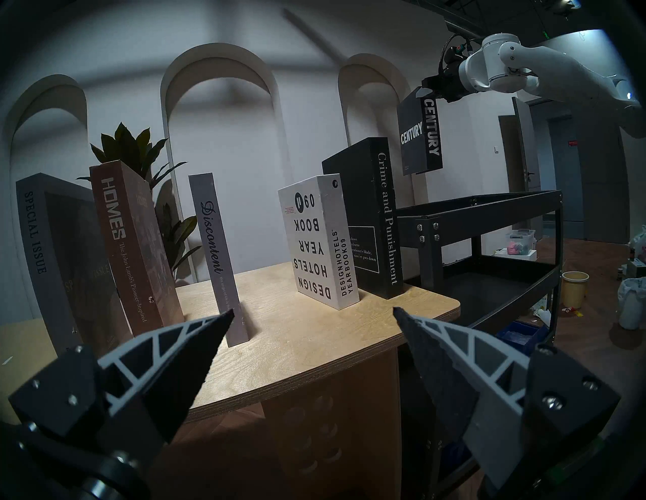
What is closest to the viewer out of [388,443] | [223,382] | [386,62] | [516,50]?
[223,382]

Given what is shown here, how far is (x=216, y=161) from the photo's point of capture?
172.2cm

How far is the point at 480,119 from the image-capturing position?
278.9cm

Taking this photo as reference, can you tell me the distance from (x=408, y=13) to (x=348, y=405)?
3310 mm

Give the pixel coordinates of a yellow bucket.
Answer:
(574,288)

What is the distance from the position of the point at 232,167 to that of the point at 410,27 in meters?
2.287

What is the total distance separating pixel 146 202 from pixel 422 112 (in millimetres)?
657

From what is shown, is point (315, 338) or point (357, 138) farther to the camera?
point (357, 138)

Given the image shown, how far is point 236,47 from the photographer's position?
1525mm

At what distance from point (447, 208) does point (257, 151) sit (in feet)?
4.776

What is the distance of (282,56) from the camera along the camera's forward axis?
5.400ft

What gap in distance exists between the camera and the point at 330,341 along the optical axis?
314 mm

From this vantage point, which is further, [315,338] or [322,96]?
[322,96]

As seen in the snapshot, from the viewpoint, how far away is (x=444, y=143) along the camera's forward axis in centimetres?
227.0

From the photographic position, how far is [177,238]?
1450mm

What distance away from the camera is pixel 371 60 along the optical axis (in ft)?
6.563

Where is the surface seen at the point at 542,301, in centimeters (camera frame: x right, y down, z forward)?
(170.9, 40.0, 157.9)

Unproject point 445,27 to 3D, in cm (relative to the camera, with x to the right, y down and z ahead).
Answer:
(149.3, -254.3, 226.5)
